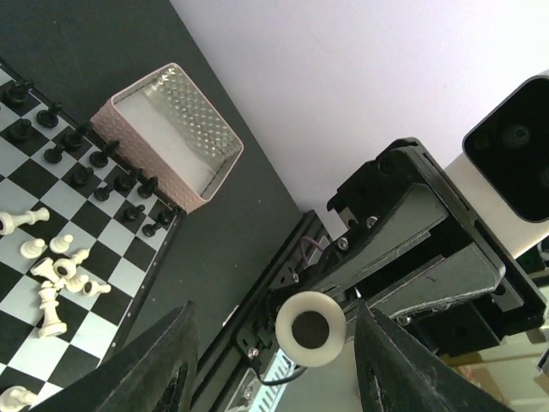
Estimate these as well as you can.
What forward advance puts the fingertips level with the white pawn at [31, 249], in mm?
170 mm
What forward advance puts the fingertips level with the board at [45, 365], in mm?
113 mm
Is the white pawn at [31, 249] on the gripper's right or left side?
left
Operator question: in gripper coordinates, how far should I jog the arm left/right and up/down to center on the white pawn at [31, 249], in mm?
216 mm left; 86 mm down
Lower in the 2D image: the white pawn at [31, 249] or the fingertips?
the fingertips
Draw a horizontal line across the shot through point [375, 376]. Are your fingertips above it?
yes
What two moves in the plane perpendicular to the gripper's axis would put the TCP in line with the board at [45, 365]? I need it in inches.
7.4 in left; 6.3 in down
